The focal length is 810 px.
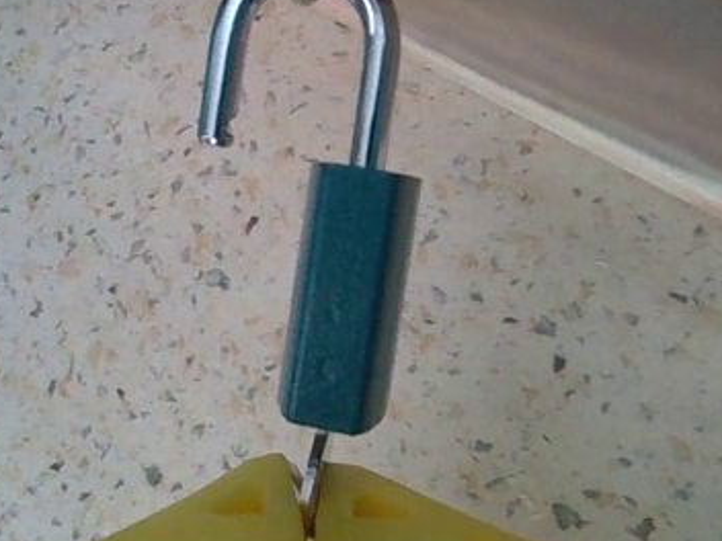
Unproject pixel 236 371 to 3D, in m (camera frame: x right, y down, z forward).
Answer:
(-0.022, 0.018, 0.142)

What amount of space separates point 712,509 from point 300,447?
0.061 metres

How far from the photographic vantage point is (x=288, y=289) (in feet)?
0.464

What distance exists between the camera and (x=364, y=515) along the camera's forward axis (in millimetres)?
82

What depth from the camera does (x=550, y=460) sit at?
0.119 metres

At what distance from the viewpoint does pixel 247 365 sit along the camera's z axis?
14.1 centimetres

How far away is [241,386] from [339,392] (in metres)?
0.067

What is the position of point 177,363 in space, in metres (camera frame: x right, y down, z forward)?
(-0.034, 0.017, 0.147)

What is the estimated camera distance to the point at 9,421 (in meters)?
0.160

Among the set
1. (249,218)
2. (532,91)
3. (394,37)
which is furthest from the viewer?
(249,218)

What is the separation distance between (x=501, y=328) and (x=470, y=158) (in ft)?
0.094

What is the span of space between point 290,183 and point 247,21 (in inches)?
2.53

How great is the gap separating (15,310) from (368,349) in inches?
4.56

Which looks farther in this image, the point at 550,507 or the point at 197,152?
the point at 197,152

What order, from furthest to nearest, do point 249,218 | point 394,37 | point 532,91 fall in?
point 249,218 > point 532,91 > point 394,37

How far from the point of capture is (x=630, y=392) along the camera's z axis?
0.382ft

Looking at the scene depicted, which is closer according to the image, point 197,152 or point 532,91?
point 532,91

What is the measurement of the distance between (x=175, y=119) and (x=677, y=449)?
108 mm

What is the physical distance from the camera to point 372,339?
0.253ft

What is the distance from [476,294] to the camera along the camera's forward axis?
0.128 m

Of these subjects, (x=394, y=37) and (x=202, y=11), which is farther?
(x=202, y=11)

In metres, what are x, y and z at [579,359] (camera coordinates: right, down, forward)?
(0.031, 0.013, 0.120)

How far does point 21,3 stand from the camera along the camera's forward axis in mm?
189
